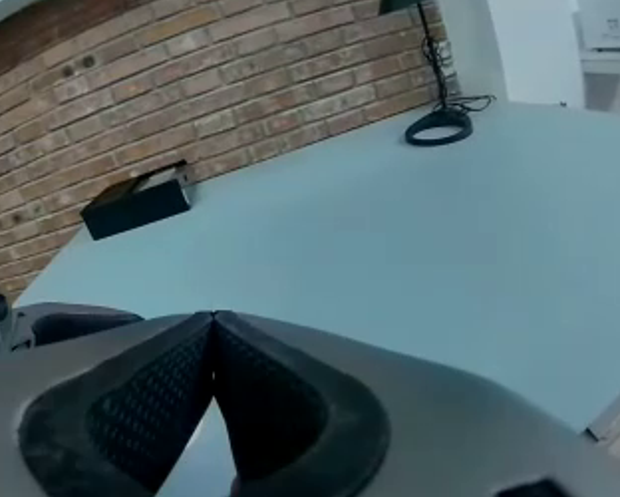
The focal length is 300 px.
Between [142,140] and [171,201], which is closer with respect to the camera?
[171,201]

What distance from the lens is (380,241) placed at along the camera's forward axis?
1.313ft

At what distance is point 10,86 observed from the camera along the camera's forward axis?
19.29 inches

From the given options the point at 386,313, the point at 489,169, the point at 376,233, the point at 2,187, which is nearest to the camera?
the point at 386,313

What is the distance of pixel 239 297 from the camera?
14.47 inches

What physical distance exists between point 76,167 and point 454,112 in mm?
1040

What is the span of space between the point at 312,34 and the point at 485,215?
2.172ft

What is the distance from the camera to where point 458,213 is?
402mm

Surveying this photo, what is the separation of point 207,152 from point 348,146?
388 millimetres

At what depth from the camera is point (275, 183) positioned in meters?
0.654

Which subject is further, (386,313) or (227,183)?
(227,183)

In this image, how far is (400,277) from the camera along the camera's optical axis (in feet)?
1.112

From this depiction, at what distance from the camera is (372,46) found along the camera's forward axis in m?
0.770

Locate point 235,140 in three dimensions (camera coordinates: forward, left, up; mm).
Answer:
(781, 200, 300)

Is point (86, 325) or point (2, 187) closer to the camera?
point (86, 325)

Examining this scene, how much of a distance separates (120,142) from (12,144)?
1.231 feet

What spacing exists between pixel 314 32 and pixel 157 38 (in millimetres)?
444

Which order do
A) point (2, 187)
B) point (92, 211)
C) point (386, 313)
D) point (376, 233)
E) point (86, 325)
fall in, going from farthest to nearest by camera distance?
point (2, 187) > point (92, 211) > point (376, 233) > point (386, 313) > point (86, 325)

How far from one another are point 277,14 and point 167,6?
306 millimetres

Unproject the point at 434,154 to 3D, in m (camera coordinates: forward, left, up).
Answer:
(0.578, -0.249, 0.171)

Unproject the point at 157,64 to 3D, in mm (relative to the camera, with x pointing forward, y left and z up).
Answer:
(617, 387, 483)

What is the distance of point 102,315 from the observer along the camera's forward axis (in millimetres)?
211

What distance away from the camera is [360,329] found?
29.5cm
